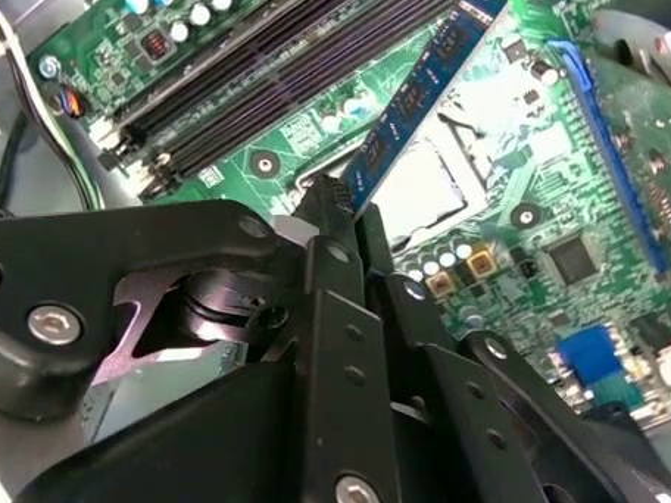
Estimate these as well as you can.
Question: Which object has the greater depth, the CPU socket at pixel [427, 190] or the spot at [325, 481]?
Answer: CPU socket at pixel [427, 190]

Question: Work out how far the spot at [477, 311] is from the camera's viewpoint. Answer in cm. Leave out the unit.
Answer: 26.3

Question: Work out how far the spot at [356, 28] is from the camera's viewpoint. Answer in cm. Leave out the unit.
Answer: 19.9

